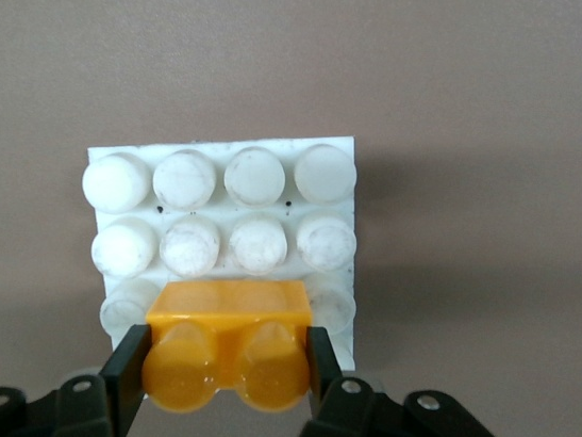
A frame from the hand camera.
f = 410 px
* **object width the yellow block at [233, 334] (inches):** 2.1
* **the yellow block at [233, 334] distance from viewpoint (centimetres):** 15.3
